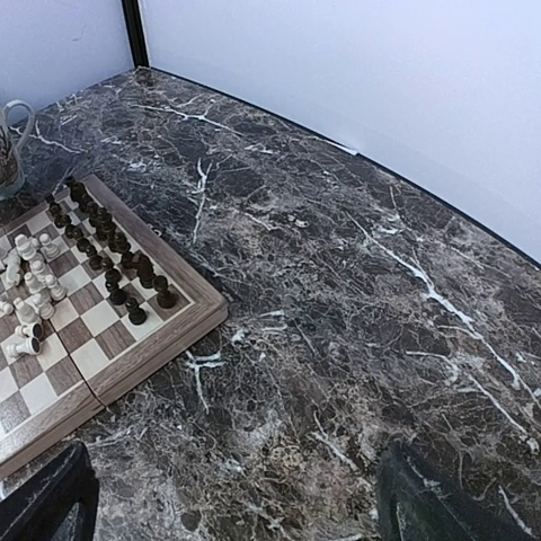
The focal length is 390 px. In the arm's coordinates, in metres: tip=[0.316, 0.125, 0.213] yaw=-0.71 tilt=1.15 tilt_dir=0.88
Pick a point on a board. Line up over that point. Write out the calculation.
Board: pixel (11, 406)
Spot straight below the gripper: (246, 519)
Gap right in the picture ≈ -0.205 m
Gap up in the picture ≈ 0.076 m
Picture right, in the arm's axes = (cos(yaw), sin(yaw)) = (cos(-0.71), sin(-0.71)) = (0.758, -0.652)
Picture up, in the arm's axes = (-sin(yaw), cos(yaw)) = (0.652, 0.758)
Move = gap right · picture right + gap up · picture up = -0.205 · (0.758, -0.652) + 0.076 · (0.652, 0.758) = (-0.106, 0.191) m
Target = tip + move = (0.316, 0.125) + (-0.106, 0.191) = (0.210, 0.316) m
Distance to move = √((-0.106)² + 0.191²) = 0.218 m
Lined up before the move (within 0.02 m)? 0.218 ≥ 0.02, so no
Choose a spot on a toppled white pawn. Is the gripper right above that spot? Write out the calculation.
Toppled white pawn: pixel (32, 346)
Spot straight below the gripper: (246, 519)
Gap right in the picture ≈ -0.190 m
Gap up in the picture ≈ 0.129 m
Picture right, in the arm's axes = (cos(yaw), sin(yaw)) = (cos(-0.71), sin(-0.71)) = (0.758, -0.652)
Picture up, in the arm's axes = (-sin(yaw), cos(yaw)) = (0.652, 0.758)
Move = gap right · picture right + gap up · picture up = -0.190 · (0.758, -0.652) + 0.129 · (0.652, 0.758) = (-0.060, 0.222) m
Target = tip + move = (0.316, 0.125) + (-0.060, 0.222) = (0.256, 0.347) m
Distance to move = √((-0.060)² + 0.222²) = 0.230 m
Lined up (within 0.02 m)? 0.230 ≥ 0.02, so no
